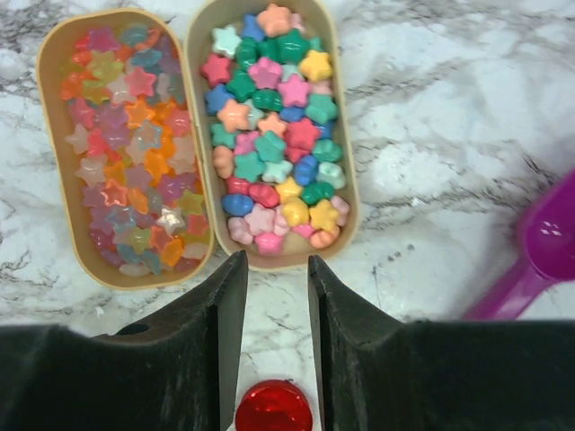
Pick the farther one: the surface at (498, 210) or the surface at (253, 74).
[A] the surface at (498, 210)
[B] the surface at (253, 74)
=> A
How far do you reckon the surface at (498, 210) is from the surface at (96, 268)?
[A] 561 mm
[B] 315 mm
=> B
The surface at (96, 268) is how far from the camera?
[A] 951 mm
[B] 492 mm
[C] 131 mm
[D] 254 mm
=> D
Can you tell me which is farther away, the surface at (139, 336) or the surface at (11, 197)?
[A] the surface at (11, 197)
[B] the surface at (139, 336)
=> A
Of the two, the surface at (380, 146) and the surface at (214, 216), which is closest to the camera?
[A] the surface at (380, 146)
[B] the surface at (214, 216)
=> B
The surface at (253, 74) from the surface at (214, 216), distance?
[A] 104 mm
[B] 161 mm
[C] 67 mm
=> A
